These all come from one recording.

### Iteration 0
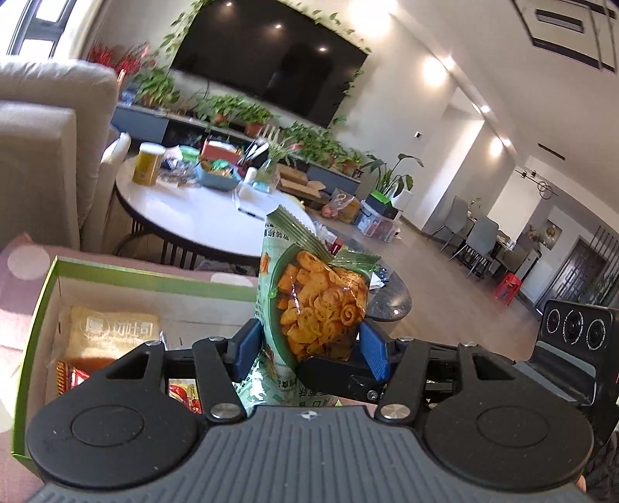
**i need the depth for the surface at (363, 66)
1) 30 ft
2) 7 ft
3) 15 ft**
2

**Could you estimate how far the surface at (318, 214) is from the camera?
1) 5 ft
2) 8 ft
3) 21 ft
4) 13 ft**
2

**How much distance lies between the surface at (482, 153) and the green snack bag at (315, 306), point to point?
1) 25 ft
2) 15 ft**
2


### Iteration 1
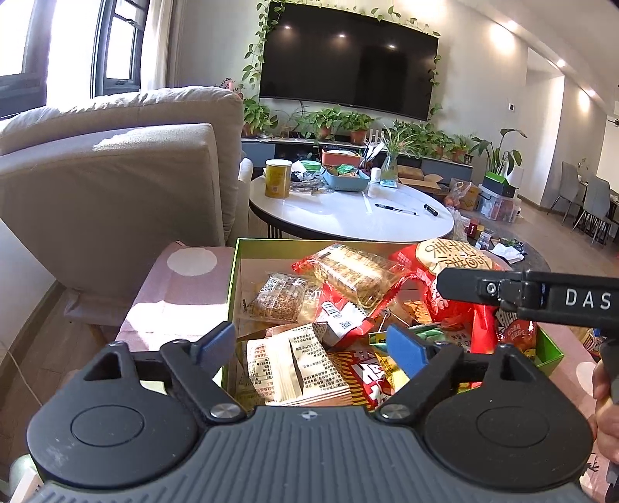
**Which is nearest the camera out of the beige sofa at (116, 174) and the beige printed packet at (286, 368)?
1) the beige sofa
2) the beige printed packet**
2

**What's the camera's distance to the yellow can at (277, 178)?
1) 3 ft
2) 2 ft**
1

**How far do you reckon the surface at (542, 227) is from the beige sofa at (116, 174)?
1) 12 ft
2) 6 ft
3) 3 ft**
1

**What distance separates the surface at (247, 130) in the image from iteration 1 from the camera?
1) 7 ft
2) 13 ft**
1

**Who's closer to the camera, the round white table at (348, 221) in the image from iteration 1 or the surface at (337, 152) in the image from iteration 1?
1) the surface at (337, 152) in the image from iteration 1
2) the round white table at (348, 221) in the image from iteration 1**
2

